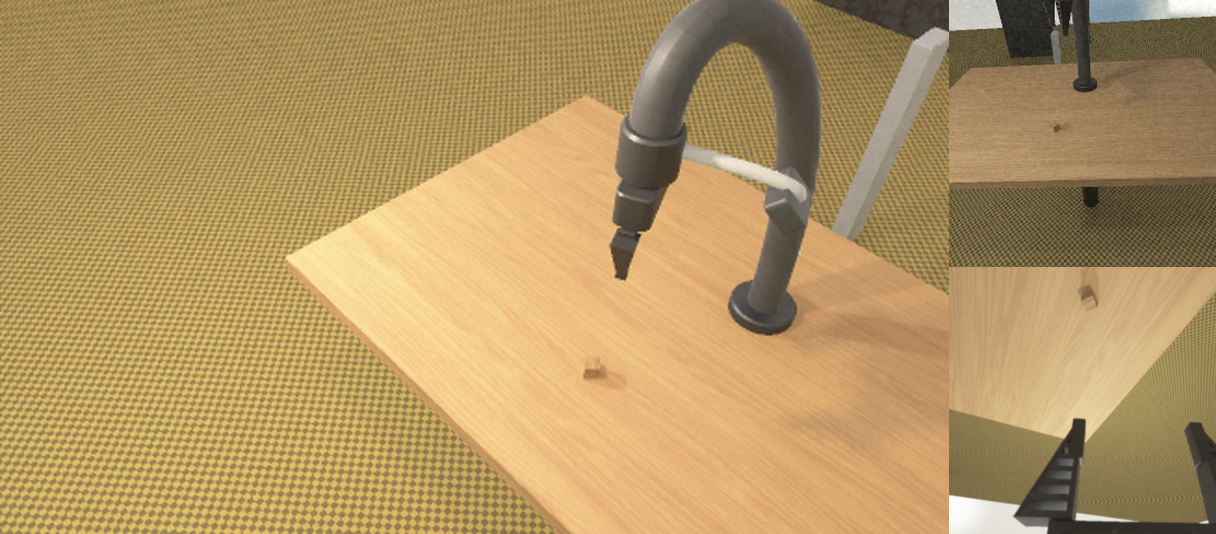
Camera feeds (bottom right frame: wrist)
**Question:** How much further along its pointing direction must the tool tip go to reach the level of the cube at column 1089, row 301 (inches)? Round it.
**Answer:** 10 inches or so.

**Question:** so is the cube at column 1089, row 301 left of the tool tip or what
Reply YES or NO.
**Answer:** YES

